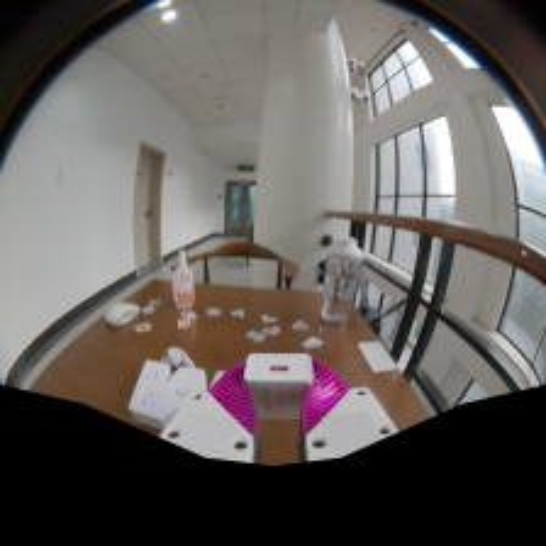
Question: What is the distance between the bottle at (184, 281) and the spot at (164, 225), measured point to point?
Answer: The distance of the bottle at (184, 281) from the spot at (164, 225) is about 3.69 m.

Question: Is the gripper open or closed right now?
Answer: Closed on a white object

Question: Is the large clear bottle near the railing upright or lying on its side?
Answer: Upright

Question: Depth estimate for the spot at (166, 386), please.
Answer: From the viewpoint of this photo, the spot at (166, 386) is 0.23 m away.

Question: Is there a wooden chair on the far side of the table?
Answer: Yes, there is.

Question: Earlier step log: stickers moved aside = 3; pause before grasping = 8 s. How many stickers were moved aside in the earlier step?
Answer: 3 stickers were moved aside.

